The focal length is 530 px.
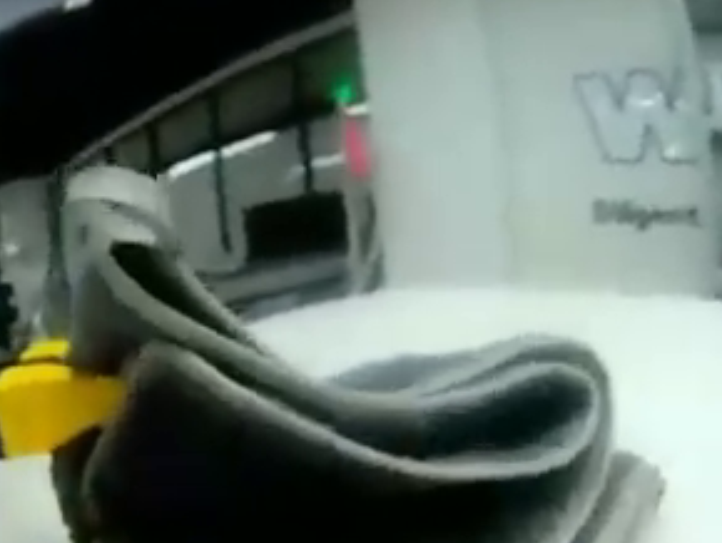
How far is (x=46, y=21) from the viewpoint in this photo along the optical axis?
0.476 m

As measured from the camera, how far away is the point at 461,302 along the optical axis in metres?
0.867

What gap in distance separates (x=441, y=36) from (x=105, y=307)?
9.069 feet

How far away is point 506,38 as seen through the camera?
2.557 meters

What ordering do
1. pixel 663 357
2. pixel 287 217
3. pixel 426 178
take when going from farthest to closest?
pixel 287 217 > pixel 426 178 > pixel 663 357

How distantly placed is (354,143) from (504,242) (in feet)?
3.080

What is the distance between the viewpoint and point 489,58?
2.467 metres

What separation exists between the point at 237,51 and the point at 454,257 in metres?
2.873

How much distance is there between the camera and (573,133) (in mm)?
2430

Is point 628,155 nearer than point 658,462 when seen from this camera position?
No

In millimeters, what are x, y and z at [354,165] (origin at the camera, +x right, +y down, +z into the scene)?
(-28, -569, 2798)

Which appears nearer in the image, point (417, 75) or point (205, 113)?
point (417, 75)

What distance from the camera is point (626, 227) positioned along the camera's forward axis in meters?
2.328

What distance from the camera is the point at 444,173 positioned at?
8.626ft

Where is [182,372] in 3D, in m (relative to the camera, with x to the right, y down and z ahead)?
(-0.048, 0.026, 0.135)

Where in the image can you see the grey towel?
(347, 494)

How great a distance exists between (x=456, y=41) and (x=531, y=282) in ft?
4.255

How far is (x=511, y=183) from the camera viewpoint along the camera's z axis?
8.443 ft
